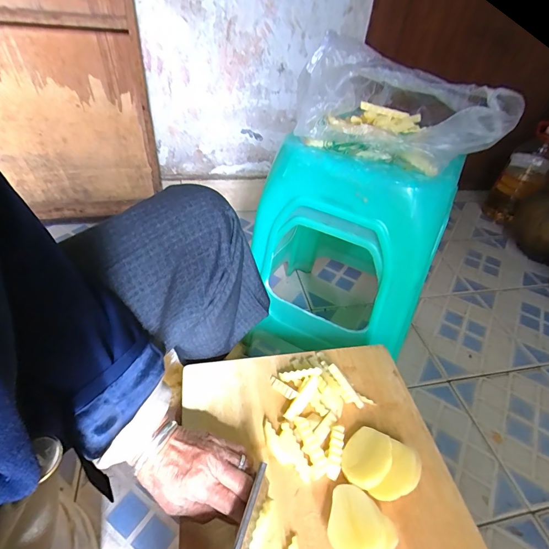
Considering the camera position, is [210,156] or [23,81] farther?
[210,156]

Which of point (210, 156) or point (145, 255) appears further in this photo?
point (210, 156)

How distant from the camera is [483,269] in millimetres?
1043

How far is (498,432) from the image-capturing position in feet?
2.189

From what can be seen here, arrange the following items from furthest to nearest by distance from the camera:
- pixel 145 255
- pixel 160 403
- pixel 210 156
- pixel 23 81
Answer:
pixel 210 156 > pixel 23 81 > pixel 145 255 > pixel 160 403

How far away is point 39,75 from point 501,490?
130.2 cm

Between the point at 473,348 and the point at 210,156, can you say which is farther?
the point at 210,156

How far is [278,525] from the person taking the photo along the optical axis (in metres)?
0.335

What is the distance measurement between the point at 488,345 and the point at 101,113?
114.6cm

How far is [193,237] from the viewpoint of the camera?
0.369 metres

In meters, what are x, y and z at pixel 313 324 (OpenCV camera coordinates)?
(0.071, 0.091, 0.603)

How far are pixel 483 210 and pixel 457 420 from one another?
0.990 meters

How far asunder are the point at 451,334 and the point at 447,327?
0.022 m

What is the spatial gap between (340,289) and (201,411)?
24.16 inches

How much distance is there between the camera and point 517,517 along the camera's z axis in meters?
0.563

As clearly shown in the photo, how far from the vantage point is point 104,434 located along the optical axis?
276 millimetres

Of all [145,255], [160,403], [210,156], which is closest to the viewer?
[160,403]

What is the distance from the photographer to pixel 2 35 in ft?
2.430

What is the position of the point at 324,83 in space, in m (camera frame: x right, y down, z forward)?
(0.071, -0.267, 0.470)

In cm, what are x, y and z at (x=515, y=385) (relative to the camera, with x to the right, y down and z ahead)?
(53.5, 24.7, 74.6)

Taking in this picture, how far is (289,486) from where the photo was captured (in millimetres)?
358

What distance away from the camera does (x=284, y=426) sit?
393mm

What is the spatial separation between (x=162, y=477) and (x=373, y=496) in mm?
212
